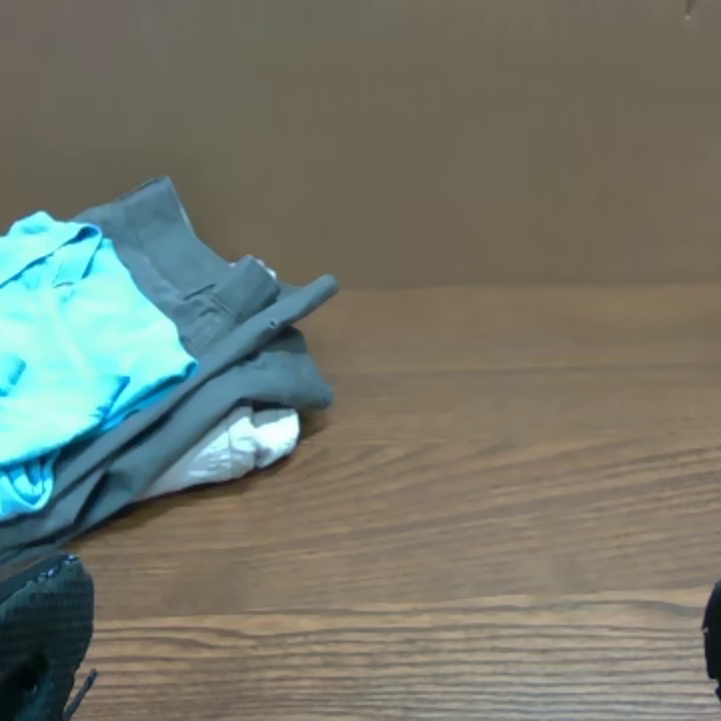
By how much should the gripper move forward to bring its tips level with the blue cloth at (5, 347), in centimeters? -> The forward offset of the blue cloth at (5, 347) from the gripper's fingertips along the gripper's pointing direction is 23.4 cm.
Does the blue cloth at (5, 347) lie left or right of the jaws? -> Measured against the claw, the blue cloth at (5, 347) lies left.
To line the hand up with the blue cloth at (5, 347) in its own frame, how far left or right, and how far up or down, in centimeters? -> The alignment correction needed for the blue cloth at (5, 347) in the gripper's own frame is 20.8 cm left and 6.9 cm down.
